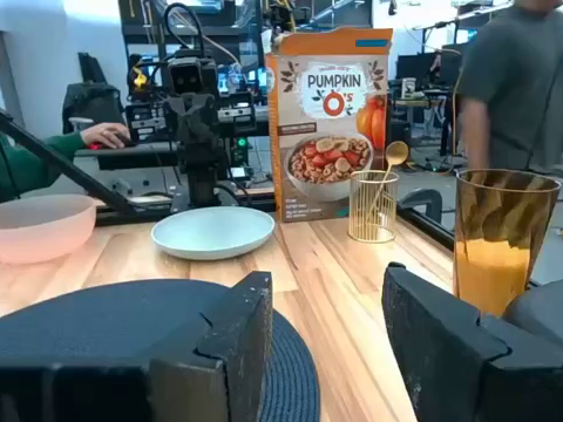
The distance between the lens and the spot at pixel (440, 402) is 0.075 metres.
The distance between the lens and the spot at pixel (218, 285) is 0.488 metres.
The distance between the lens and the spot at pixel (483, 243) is 0.351 metres.
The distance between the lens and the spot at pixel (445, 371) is 0.072 metres.
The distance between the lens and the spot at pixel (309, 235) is 0.648 metres.
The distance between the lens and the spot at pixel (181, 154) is 0.688 metres.
